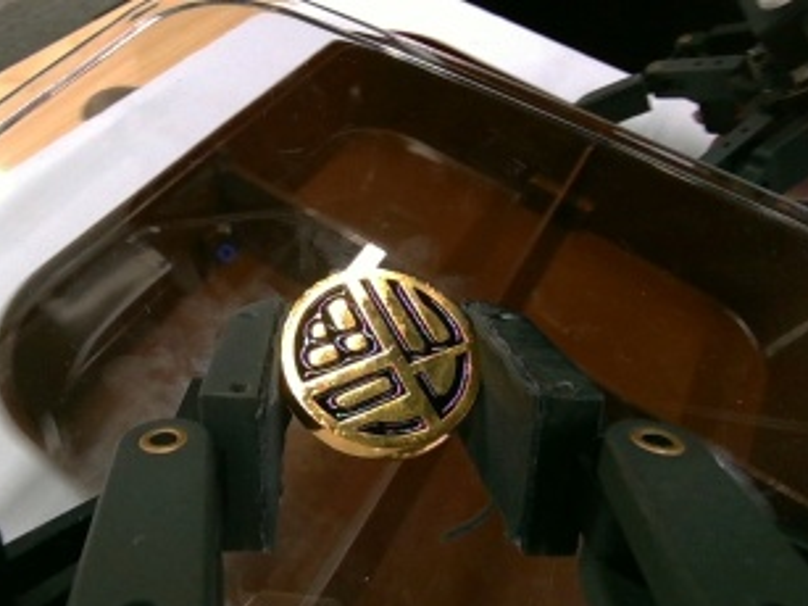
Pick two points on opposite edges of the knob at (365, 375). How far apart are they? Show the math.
True size ≈ 3.1 cm
Opposite edges: (311, 430), (443, 297)
Size in the image = sqrt((443 - 311)^2 + (430 - 297)^2) = 187 px
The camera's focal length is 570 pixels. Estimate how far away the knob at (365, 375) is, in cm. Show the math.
Depth = focal length * true size / size in the image = 570 * 3.1 / 187 = 9.4 cm
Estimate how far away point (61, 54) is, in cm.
34.2
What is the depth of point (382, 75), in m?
0.29
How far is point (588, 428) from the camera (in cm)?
7.2
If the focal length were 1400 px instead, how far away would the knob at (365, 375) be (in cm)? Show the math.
Depth = focal length * true size / size in the image = 1400 * 3.1 / 187 = 23.2 cm
